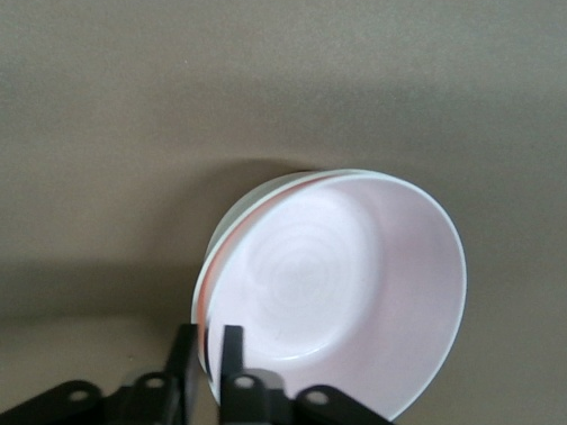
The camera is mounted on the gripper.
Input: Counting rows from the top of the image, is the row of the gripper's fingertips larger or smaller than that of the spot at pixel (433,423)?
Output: smaller
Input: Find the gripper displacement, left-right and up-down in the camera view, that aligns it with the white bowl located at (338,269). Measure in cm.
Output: 5.8 cm to the right, then 2.7 cm up
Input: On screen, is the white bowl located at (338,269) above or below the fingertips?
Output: above
